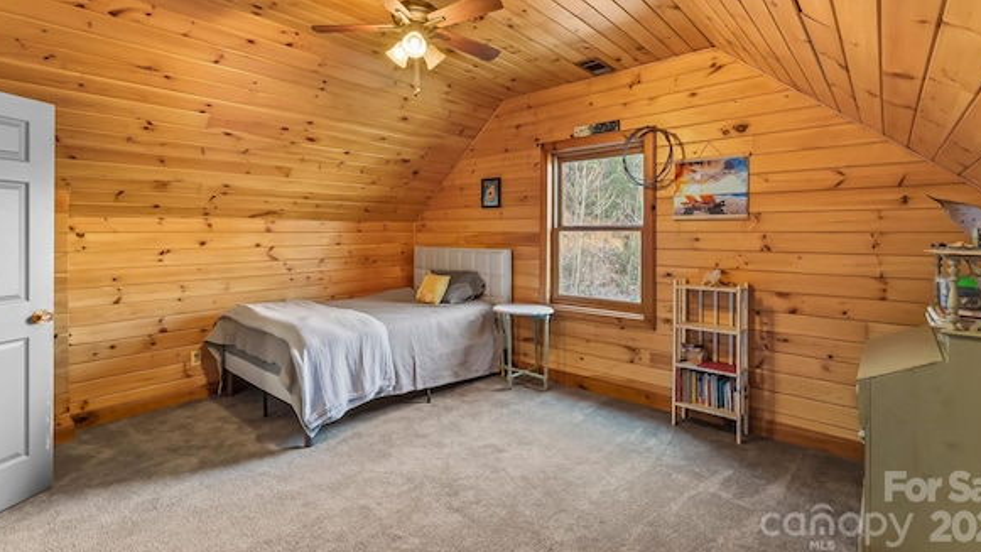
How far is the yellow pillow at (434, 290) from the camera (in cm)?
462.7
